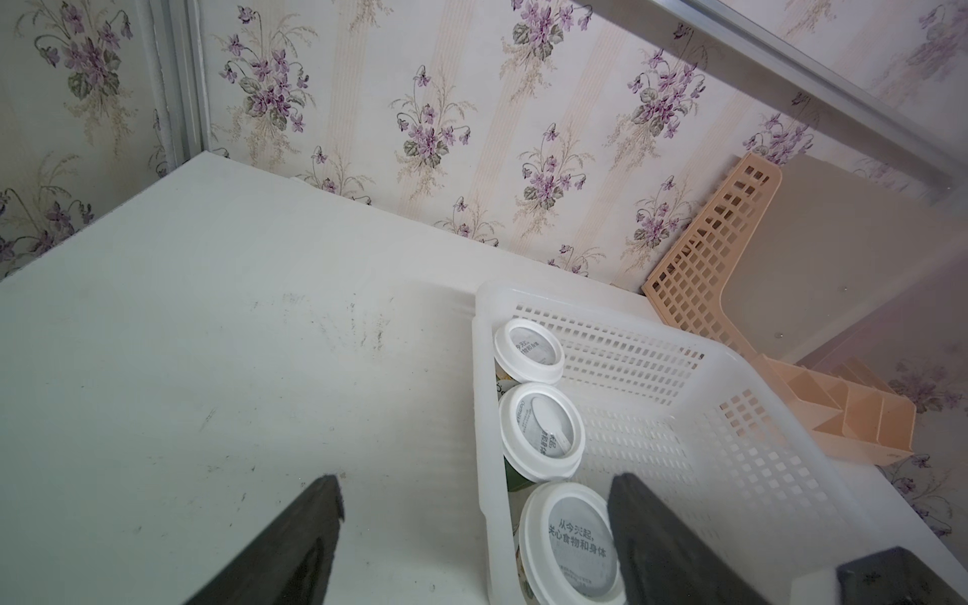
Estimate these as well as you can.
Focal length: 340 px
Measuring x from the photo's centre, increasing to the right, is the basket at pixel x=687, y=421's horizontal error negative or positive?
positive
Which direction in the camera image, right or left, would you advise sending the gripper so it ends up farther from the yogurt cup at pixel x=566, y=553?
left
